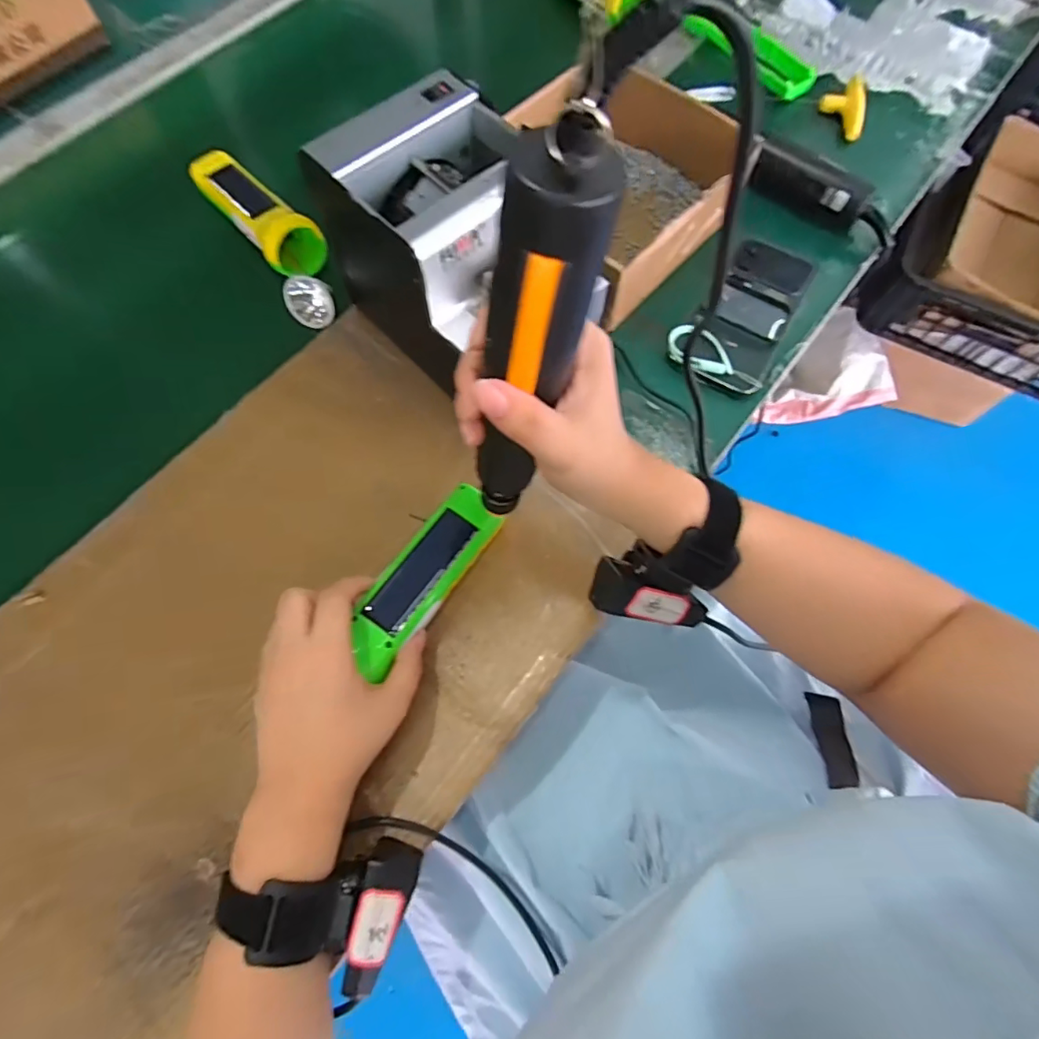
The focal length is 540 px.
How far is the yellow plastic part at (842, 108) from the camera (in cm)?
57.6
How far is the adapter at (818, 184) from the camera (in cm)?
51.8
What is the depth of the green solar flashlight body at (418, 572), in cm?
37.6
